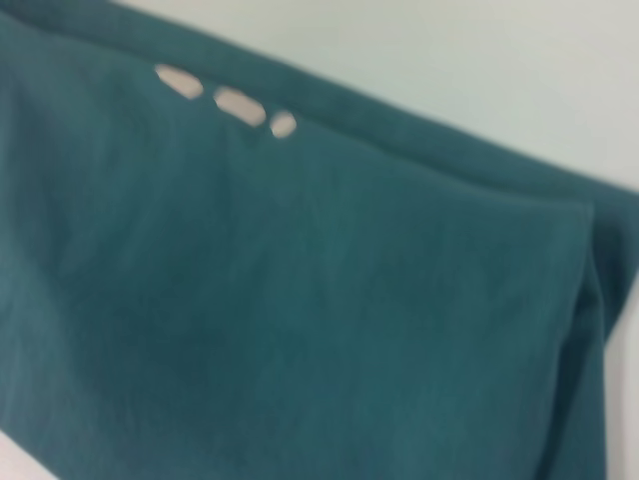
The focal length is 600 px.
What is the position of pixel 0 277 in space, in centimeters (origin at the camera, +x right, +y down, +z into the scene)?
(-16.1, 1.8, 30.3)

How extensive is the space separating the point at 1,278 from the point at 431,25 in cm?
25.5

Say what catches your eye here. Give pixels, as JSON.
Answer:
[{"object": "shirt", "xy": [280, 299]}, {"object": "lettering", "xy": [240, 105]}]

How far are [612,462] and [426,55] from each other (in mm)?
209

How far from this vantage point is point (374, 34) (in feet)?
1.083

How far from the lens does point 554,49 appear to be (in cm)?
29.9

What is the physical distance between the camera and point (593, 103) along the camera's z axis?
11.25 inches

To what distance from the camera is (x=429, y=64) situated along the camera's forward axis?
1.034ft

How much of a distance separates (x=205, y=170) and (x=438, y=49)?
0.137m

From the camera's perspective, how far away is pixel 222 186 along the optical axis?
1.012 ft

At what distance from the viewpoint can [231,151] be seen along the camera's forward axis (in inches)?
12.40

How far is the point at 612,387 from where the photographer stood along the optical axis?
249 mm

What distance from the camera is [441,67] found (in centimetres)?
31.3

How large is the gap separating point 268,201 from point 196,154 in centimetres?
4.8

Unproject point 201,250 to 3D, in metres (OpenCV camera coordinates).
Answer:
(-0.061, 0.004, 0.297)
